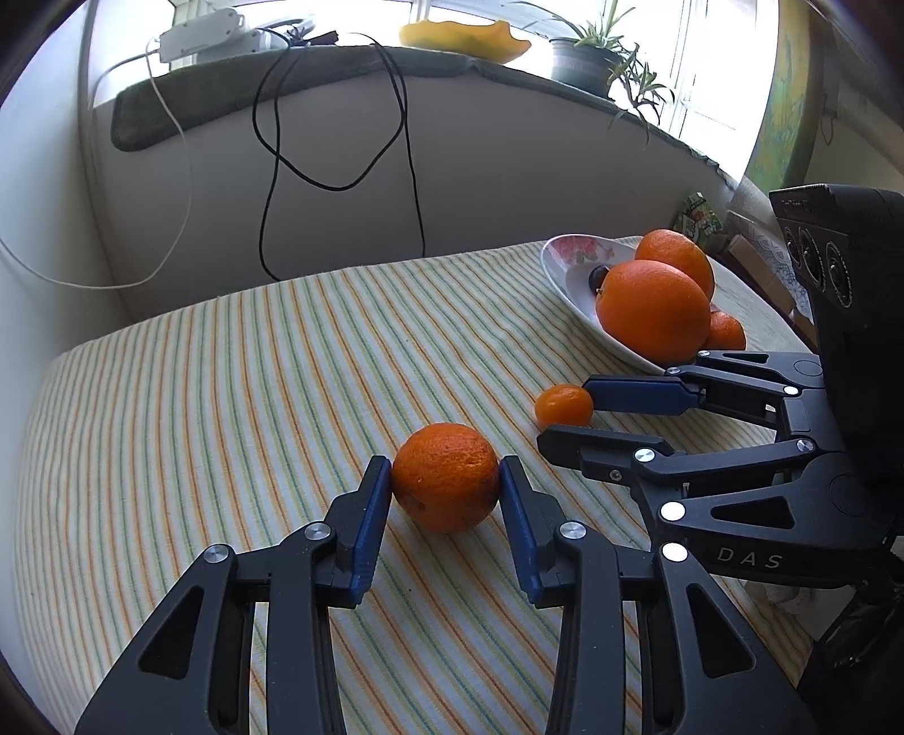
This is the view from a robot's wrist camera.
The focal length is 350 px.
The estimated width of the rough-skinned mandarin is 3.5 centimeters.
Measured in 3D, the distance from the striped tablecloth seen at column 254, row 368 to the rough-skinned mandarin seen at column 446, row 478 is 12.4 centimeters.
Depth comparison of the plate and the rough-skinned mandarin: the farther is the plate.
